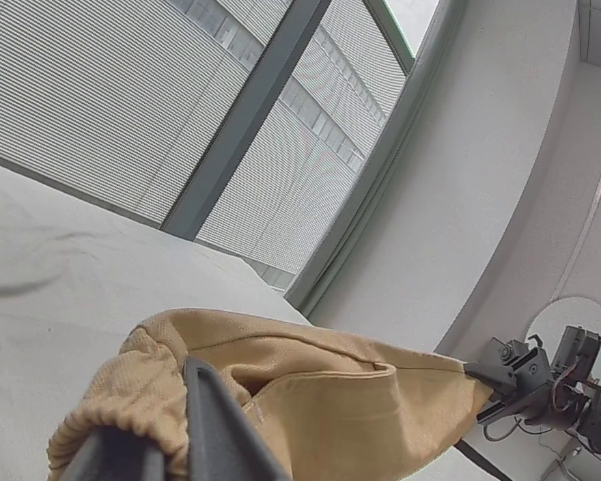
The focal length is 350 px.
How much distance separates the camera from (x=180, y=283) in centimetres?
96.3

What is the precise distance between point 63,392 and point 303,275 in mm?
1890

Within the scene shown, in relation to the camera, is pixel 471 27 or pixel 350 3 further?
pixel 471 27

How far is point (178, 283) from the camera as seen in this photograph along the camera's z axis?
954mm

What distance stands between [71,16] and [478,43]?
2.533 metres

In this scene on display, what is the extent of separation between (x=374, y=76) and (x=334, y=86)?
1.335ft

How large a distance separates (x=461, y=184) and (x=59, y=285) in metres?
2.172

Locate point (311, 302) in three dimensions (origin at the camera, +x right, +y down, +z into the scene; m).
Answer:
(0.071, 0.375, 2.253)

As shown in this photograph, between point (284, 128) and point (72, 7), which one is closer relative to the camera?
point (72, 7)

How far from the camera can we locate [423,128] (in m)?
2.299

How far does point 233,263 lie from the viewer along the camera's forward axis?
5.301 ft

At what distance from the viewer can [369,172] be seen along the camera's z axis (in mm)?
2212

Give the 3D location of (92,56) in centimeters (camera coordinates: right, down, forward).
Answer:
(-65.8, -61.3, 92.6)

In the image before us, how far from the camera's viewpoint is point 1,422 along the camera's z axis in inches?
9.94

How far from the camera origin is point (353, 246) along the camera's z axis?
2293 mm

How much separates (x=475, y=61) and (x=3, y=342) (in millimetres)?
2800

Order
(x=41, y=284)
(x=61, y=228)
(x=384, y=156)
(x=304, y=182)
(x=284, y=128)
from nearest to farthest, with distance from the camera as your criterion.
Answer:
1. (x=41, y=284)
2. (x=61, y=228)
3. (x=284, y=128)
4. (x=304, y=182)
5. (x=384, y=156)

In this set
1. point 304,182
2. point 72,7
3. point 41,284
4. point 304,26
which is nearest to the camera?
point 41,284

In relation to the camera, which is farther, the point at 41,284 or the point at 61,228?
the point at 61,228

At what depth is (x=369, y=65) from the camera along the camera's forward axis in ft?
6.594

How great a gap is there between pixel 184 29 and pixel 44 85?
0.586m

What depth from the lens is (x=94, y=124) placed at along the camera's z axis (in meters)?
1.046

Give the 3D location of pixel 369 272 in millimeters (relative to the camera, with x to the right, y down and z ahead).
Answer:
(420, 197, 2254)
